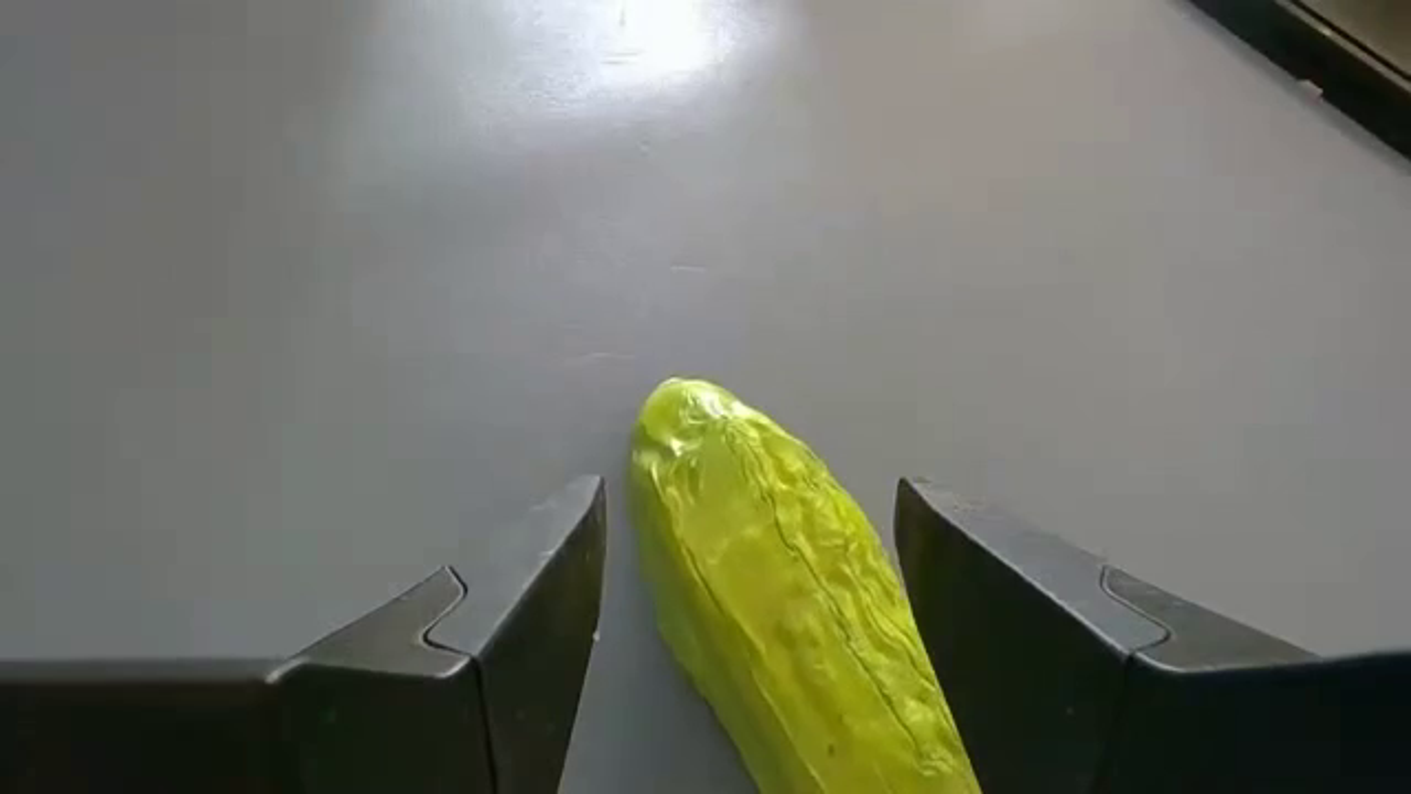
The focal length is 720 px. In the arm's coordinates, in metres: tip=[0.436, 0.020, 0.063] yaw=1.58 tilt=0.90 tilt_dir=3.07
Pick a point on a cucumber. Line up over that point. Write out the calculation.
Cucumber: at (785, 585)
Spot straight below the gripper: (750, 577)
Gap right in the image ≈ 0.006 m
Gap up in the image ≈ -0.001 m
Image right, in the arm's axes = (cos(yaw), sin(yaw)) = (cos(1.58), sin(1.58)) = (-0.009, 1.000)
Image up, in the arm's axes = (-sin(yaw), cos(yaw)) = (-1.000, -0.009)
Move = gap right * image right + gap up * image up = 0.006 * (-0.009, 1.000) + (-0.001) * (-1.000, -0.009) = (0.001, 0.006) m
Goal = tip + move = (0.436, 0.020) + (0.001, 0.006) = (0.437, 0.026) m
Distance to move = sqrt(0.001^2 + 0.006^2) = 0.006 m
Already lined up (within 0.02 m)? 0.006 < 0.02, so yes
